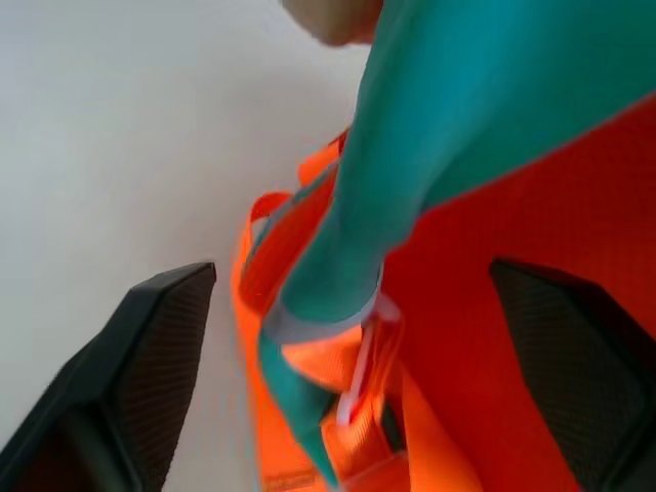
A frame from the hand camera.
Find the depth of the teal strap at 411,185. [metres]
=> Close to 0.069 m.
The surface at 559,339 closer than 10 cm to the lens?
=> Yes.
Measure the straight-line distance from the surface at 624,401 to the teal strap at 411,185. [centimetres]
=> About 4.6 cm apart.
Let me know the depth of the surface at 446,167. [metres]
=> About 0.062 m.
